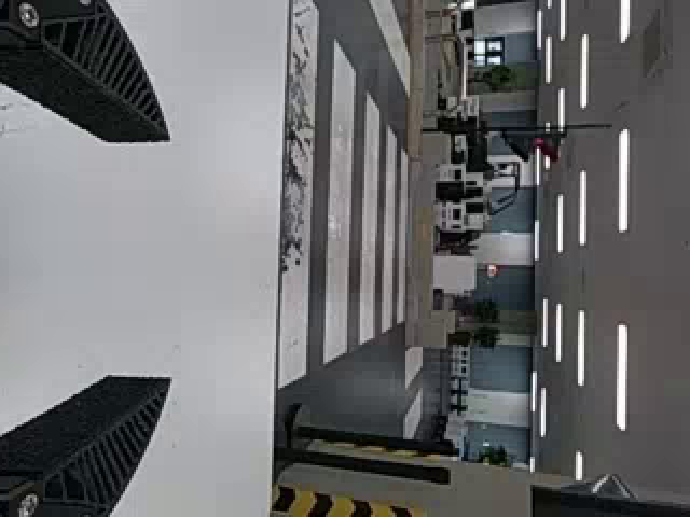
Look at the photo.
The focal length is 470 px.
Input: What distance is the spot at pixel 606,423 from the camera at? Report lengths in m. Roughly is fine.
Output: 6.3
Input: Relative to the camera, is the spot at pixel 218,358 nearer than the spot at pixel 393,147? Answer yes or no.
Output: yes
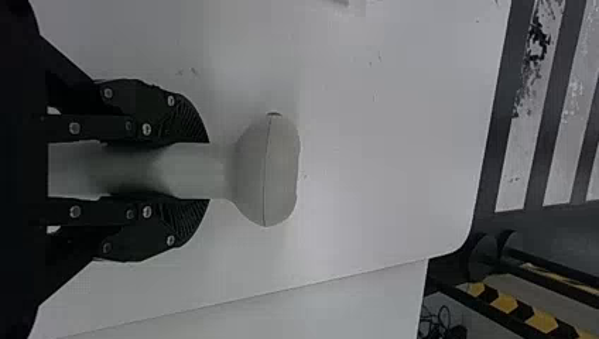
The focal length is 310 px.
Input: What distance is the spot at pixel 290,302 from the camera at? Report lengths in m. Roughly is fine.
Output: 0.3
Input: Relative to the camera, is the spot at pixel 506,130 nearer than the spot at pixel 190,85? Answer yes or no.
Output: no
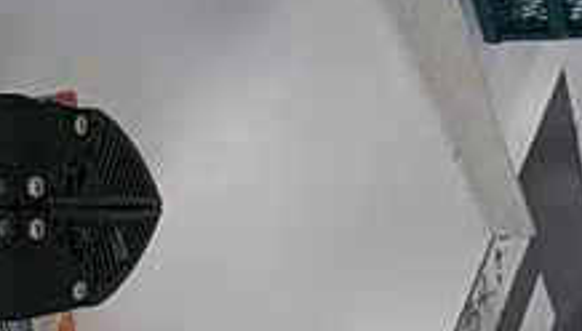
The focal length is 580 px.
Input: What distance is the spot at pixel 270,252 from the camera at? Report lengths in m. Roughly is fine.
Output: 0.3
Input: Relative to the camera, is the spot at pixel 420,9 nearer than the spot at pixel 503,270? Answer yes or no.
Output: yes
